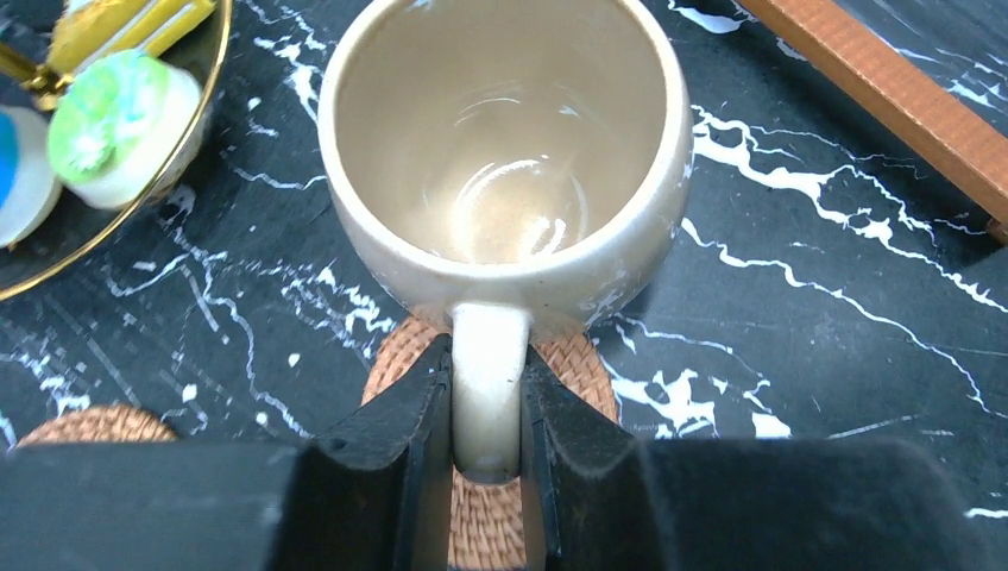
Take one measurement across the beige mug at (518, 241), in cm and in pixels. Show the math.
Real span ≈ 7.8 cm
Opposite edges: (351, 241), (671, 241)
Span in pixels = 671 − 351 = 320 px
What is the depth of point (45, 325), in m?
0.234
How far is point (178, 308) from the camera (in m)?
0.225
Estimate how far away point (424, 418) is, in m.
0.087
